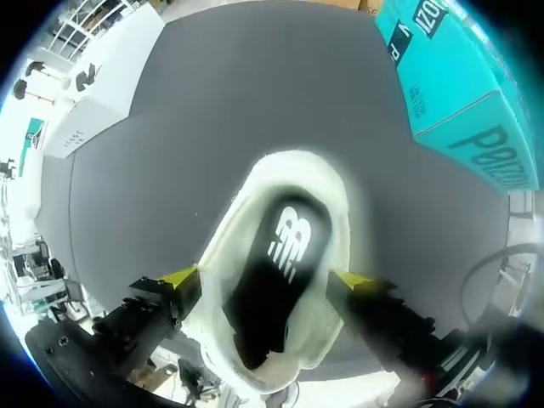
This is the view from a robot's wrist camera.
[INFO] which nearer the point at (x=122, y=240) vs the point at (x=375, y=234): point at (x=375, y=234)
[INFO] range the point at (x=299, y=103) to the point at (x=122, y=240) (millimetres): 320
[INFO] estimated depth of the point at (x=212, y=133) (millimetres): 192
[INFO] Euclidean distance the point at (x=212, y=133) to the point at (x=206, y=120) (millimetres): 22
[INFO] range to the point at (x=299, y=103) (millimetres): 179
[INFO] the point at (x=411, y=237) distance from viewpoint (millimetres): 166
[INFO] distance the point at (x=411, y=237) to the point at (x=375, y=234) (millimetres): 59
